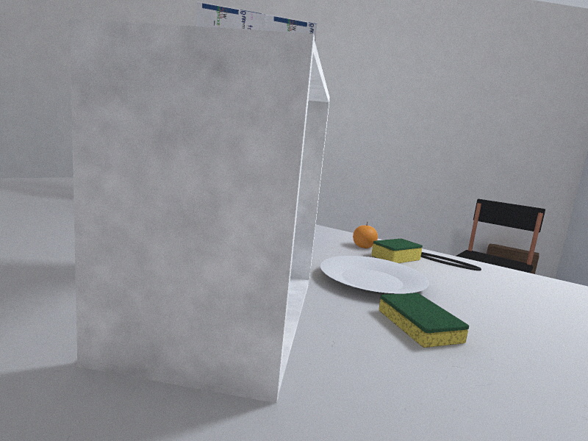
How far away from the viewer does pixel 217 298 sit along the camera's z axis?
319 mm

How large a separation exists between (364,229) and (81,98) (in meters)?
0.69

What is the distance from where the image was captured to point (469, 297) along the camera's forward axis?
644 mm

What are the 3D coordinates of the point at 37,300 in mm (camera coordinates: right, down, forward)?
(-339, 106, 478)

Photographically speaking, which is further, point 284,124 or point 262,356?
point 262,356

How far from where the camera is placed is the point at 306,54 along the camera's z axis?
27.2 centimetres

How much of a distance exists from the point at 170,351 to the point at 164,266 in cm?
8.3

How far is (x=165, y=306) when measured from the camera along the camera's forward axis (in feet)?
1.07

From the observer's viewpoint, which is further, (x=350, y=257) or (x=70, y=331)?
(x=350, y=257)

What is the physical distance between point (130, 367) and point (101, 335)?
0.133 feet

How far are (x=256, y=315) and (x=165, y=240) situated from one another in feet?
0.34

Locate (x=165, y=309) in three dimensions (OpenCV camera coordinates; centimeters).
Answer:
(-11.7, 8.1, 32.8)

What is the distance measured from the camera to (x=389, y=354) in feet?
1.41

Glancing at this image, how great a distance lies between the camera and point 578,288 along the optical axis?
0.76 m

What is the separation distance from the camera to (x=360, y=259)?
0.76 metres

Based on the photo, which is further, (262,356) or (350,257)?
(350,257)

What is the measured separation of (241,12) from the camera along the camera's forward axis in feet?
1.37
